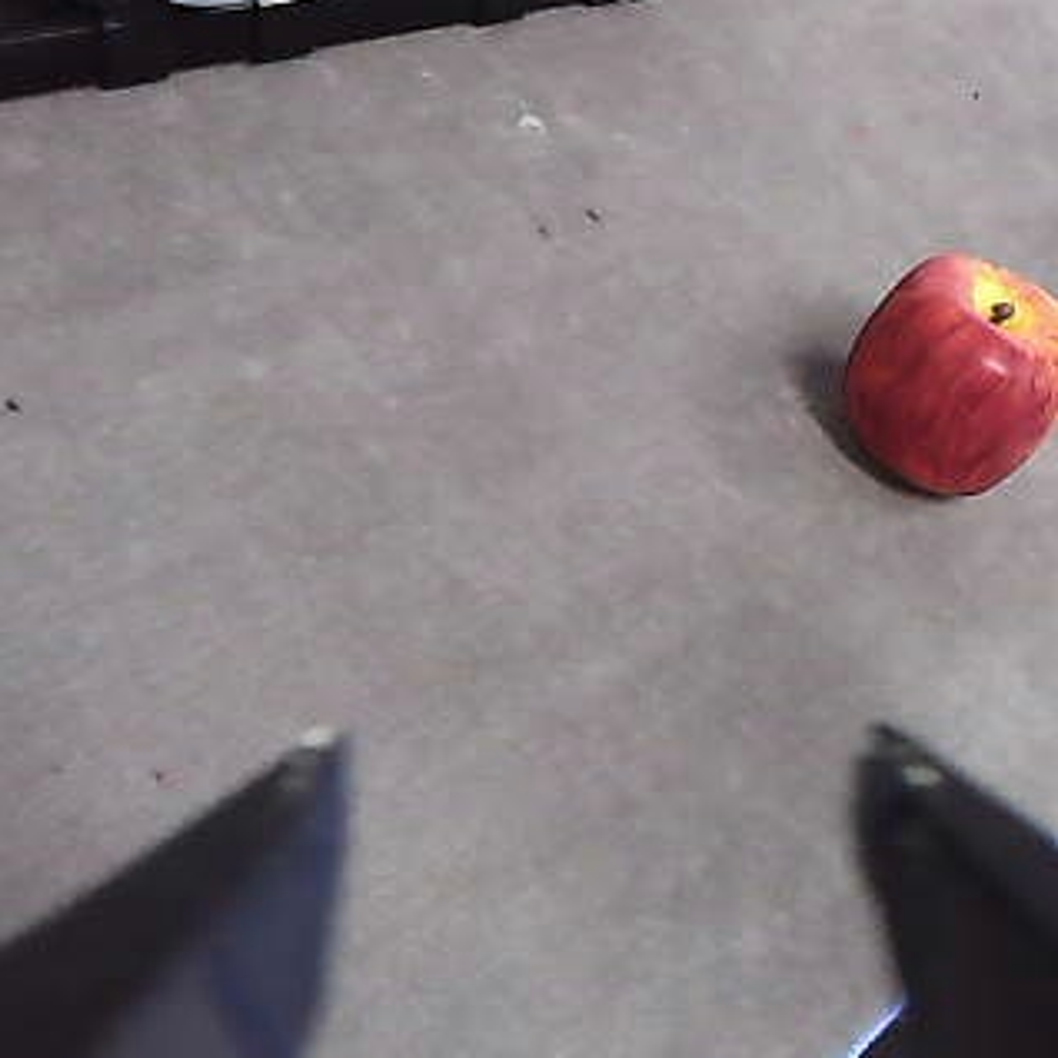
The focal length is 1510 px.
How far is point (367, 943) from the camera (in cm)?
34.2
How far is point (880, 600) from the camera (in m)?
0.47
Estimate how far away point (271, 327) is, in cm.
44.2
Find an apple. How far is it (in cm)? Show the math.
Pixel: (969, 357)
Endpoints: (890, 471), (1027, 282)
Size in the image = sqrt((1027 - 890)**2 + (471 - 282)**2) = 233 px
Physical size ~ 7.4 cm
Distance from the camera = focal length * physical size / size in the image = 1510 * 7.4 / 233 = 48.0 cm
